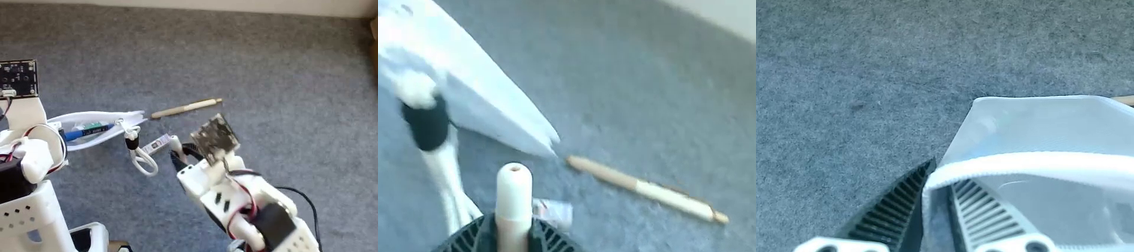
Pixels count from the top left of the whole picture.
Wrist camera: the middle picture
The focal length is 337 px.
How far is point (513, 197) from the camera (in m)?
0.116
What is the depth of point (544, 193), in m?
0.300
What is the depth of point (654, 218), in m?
0.288
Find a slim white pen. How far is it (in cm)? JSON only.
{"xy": [513, 220], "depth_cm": 12.0}
